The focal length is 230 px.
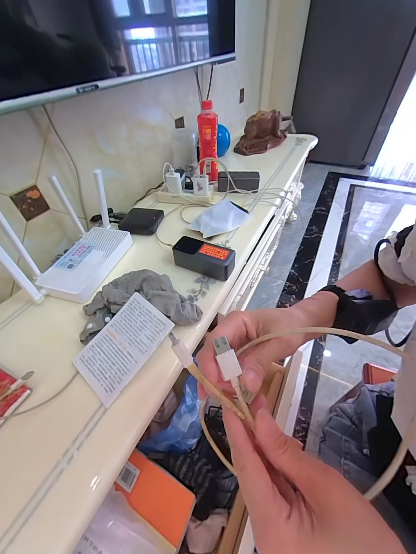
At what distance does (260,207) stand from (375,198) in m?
1.593

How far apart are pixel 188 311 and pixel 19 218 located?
0.432 meters

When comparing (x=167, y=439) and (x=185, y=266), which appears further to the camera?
(x=185, y=266)

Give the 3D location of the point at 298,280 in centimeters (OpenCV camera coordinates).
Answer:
(45.6, 1.8, 116.6)

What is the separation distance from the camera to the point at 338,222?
1.548 meters

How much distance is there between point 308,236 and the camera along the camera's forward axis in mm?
1420

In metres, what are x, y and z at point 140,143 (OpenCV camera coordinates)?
(-0.220, -0.433, 0.754)

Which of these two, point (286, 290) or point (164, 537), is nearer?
point (164, 537)

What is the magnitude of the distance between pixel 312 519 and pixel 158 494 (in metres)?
0.321

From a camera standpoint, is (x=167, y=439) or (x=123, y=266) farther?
(x=123, y=266)

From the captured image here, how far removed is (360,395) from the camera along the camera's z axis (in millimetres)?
368

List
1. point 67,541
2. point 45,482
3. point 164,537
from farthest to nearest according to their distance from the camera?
point 164,537, point 45,482, point 67,541

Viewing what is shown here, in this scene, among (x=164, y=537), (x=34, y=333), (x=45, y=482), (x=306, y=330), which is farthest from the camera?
(x=34, y=333)

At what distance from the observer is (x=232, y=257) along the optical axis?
47.7 cm

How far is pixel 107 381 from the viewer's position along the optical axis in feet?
1.152

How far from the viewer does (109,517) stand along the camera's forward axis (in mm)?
301

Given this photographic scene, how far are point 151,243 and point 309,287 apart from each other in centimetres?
85.0

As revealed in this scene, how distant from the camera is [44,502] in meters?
0.269

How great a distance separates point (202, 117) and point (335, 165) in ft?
6.338

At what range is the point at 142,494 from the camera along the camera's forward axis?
0.347 m

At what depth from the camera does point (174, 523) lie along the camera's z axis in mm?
330

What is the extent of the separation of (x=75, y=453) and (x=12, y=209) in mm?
483

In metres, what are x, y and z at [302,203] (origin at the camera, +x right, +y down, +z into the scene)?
(0.692, -0.540, 1.693)
